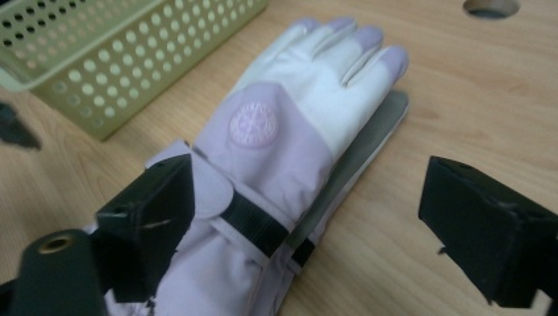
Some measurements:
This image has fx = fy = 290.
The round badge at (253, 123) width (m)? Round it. 0.03 meters.
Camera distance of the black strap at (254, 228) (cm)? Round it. 14 centimeters.
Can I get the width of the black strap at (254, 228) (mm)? 16 millimeters.
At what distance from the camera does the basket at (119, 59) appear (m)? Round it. 0.26 meters.
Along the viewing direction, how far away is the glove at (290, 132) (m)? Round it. 0.17 meters.
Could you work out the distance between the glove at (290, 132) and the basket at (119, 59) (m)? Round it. 0.20 meters.
